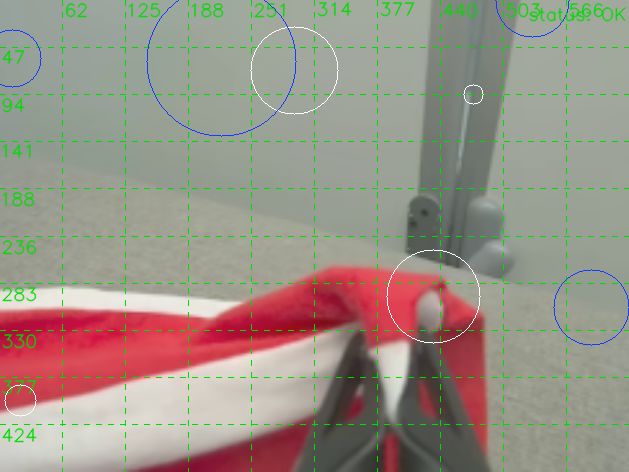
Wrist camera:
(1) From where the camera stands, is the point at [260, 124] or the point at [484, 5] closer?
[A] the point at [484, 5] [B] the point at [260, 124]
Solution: A
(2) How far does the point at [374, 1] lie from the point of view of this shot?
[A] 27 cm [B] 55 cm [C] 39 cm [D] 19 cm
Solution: B
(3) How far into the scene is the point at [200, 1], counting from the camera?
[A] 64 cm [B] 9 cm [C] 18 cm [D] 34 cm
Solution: A
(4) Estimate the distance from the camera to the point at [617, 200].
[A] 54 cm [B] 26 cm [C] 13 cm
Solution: A
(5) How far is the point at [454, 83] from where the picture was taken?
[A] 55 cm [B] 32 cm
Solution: A
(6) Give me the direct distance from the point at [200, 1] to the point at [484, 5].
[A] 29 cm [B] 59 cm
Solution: A
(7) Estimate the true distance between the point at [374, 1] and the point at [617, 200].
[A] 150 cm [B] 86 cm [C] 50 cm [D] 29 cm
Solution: D
